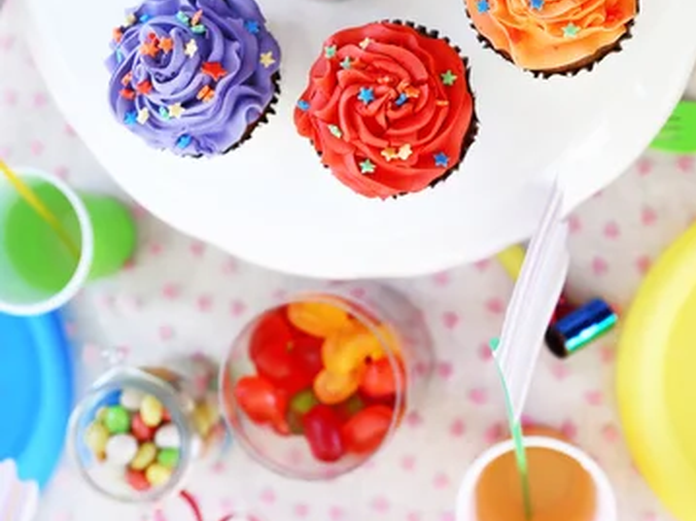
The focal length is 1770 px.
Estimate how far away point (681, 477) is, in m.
0.809
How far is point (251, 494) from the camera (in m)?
0.855
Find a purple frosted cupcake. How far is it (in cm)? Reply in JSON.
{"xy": [193, 69], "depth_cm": 68.9}
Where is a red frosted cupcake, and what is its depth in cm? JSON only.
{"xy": [387, 109], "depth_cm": 68.8}
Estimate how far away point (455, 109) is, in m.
0.702
